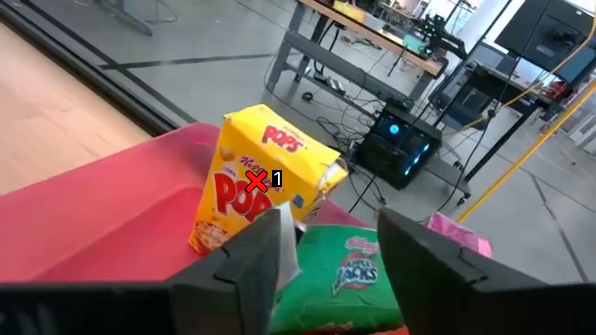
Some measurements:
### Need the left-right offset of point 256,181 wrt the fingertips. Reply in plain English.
Relative to the jaws, the side-to-side position of point 256,181 is 0.037 m to the left.

